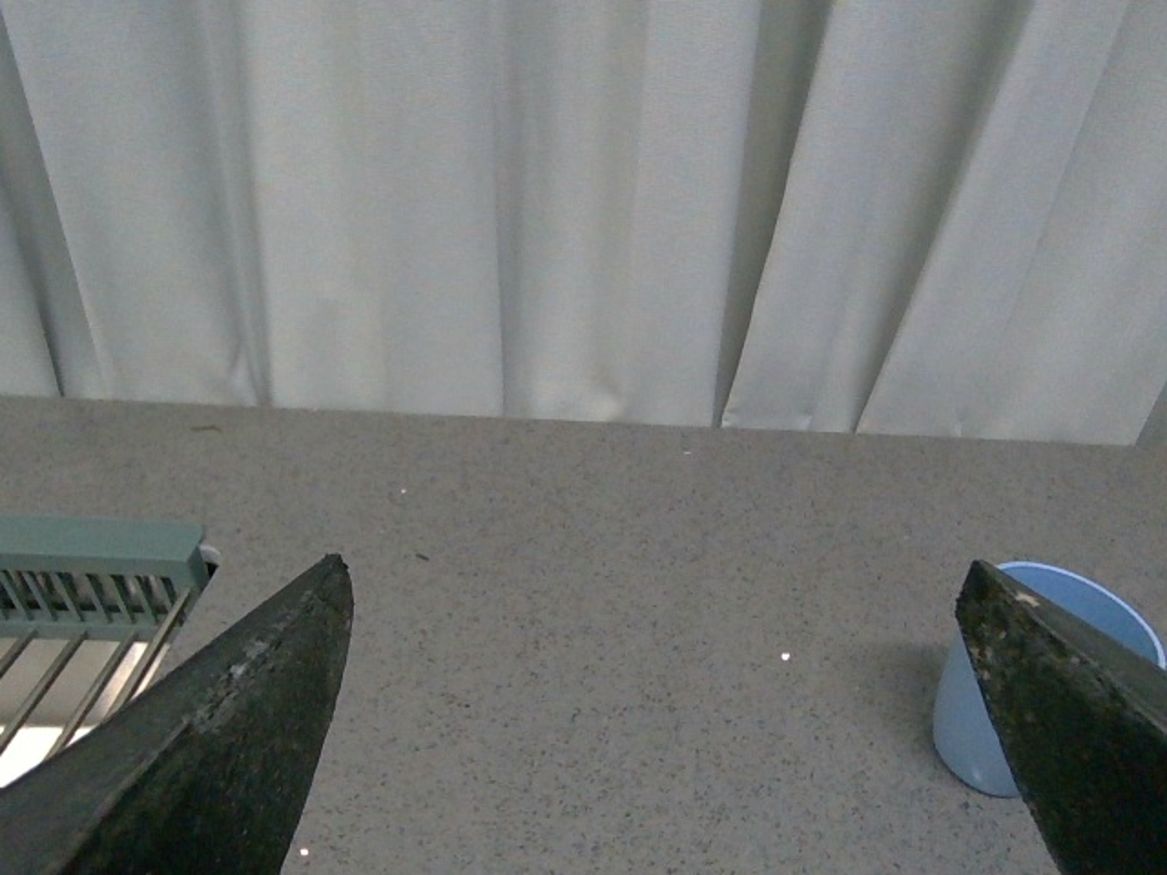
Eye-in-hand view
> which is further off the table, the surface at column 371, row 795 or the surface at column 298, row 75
the surface at column 298, row 75
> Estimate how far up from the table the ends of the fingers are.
roughly 27cm
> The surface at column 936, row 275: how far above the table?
roughly 16cm
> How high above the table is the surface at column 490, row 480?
roughly 0cm
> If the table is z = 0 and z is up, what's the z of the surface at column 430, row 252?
roughly 15cm
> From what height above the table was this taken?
roughly 35cm
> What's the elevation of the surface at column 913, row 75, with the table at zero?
roughly 30cm
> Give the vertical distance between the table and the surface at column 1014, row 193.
roughly 23cm
